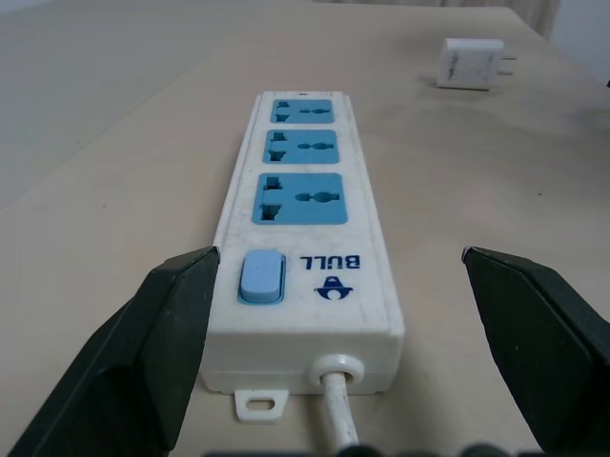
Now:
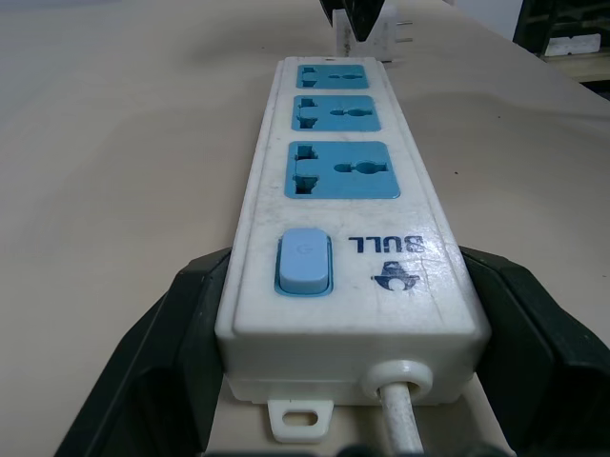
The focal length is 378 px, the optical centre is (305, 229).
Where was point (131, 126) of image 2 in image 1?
hidden
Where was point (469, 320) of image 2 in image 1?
moved
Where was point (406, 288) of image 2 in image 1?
moved
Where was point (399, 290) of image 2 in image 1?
moved
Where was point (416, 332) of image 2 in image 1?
moved
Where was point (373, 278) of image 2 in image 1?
moved
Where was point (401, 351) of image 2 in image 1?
moved
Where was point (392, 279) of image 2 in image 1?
moved
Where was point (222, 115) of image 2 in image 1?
hidden
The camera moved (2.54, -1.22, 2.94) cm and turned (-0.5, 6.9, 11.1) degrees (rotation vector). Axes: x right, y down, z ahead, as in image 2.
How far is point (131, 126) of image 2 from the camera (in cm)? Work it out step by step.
Match in image 1: hidden, so can't triangulate
Depth ≈ 21.2 cm
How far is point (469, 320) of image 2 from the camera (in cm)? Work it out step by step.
Match in image 1: it moved, so can't triangulate
Depth ≈ 7.3 cm
